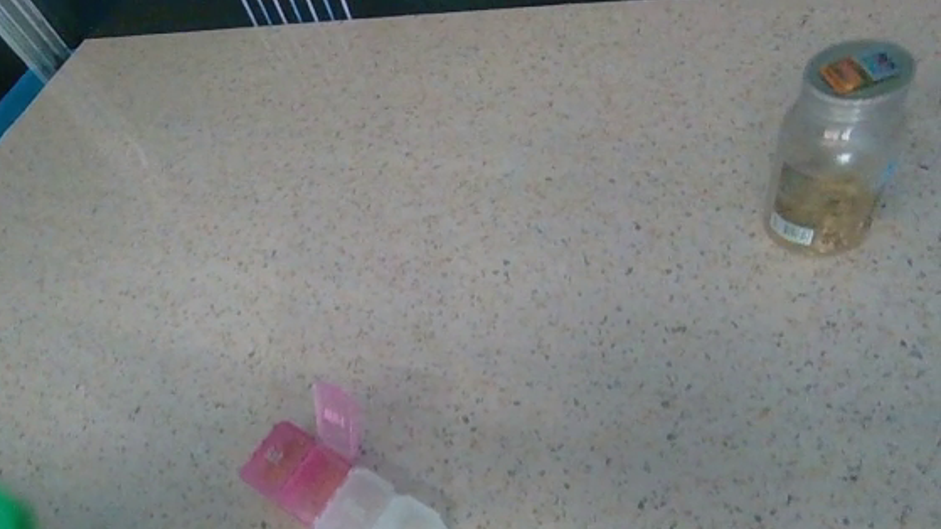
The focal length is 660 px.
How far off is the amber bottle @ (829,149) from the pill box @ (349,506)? roughly 10.7in
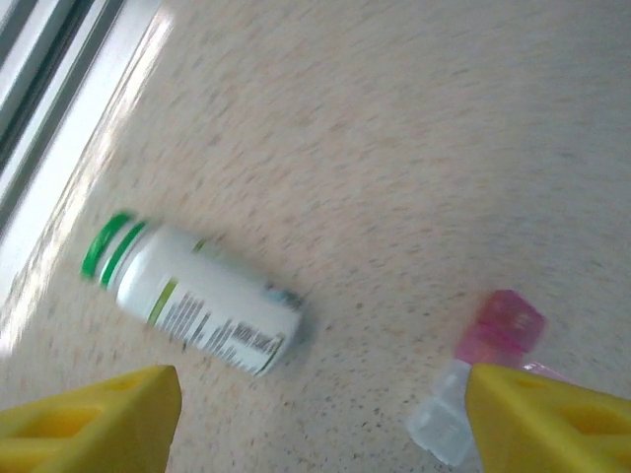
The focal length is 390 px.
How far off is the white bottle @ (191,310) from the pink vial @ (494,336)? roughly 7.4in
